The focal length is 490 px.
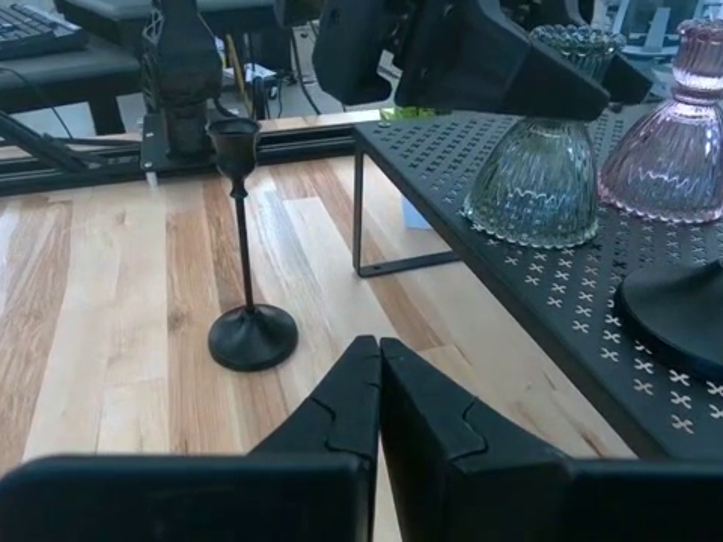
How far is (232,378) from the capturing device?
1.124 feet

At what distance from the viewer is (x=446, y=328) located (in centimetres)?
39.6

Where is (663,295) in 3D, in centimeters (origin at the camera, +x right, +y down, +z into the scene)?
(11.7, 1.0, 19.7)

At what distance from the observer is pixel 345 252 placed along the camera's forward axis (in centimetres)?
48.3

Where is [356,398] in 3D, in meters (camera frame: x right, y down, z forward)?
(-0.001, 0.019, 0.074)

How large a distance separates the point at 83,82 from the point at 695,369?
2.942ft

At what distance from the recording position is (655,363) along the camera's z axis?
0.18 meters

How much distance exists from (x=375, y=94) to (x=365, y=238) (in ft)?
0.98

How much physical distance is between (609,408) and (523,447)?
13.0 centimetres

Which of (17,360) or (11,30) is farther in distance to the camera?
(11,30)

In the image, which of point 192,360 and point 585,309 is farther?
point 192,360

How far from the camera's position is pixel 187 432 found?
0.30m

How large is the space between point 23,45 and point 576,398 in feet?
3.23

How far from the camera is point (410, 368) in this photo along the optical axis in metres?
0.09

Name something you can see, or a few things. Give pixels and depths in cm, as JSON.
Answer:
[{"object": "black holder", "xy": [252, 339], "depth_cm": 35.9}]

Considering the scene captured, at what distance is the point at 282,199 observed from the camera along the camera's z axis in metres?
0.57

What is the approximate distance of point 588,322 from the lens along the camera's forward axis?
0.651ft
